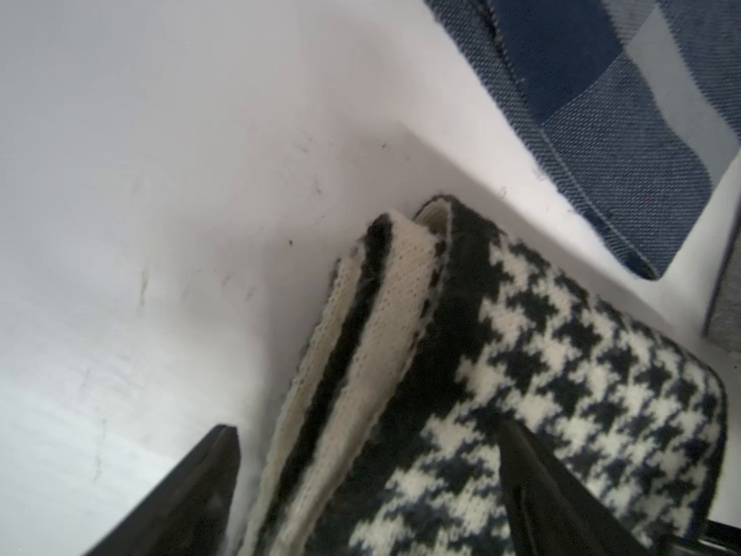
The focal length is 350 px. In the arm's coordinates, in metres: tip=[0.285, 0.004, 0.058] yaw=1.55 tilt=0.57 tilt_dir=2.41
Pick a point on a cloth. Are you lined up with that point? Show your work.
Cloth: pixel (518, 347)
Spot straight below the gripper: (361, 421)
Error right in the image ≈ 0.053 m
Error up in the image ≈ 0.016 m
Image right, in the arm's axes = (cos(yaw), sin(yaw)) = (cos(1.55), sin(1.55)) = (0.021, 1.000)
Image up, in the arm's axes = (-sin(yaw), cos(yaw)) = (-1.000, 0.021)
Move = error right × image right + error up × image up = 0.053 × (0.021, 1.000) + 0.016 × (-1.000, 0.021) = (-0.015, 0.053) m
Goal = tip + move = (0.285, 0.004) + (-0.015, 0.053) = (0.270, 0.057) m
Length of the move = √((-0.015)² + 0.053²) = 0.055 m
Lined up (within 0.02 m)? 0.055 ≥ 0.02, so no
